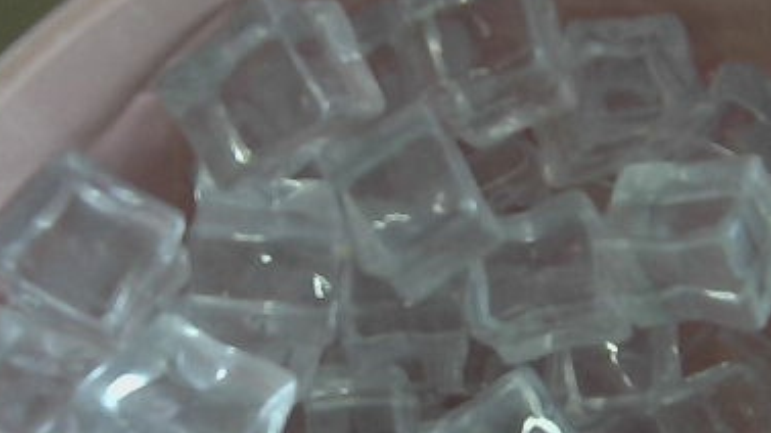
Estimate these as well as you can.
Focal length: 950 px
To drag the ice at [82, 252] toward the middle of the image, which side of it do you hold, right or left? Answer: right
If arms enter from the left and right edges of the photo and the nearer arm always does the grasp, should the left arm take the ice? Answer: yes
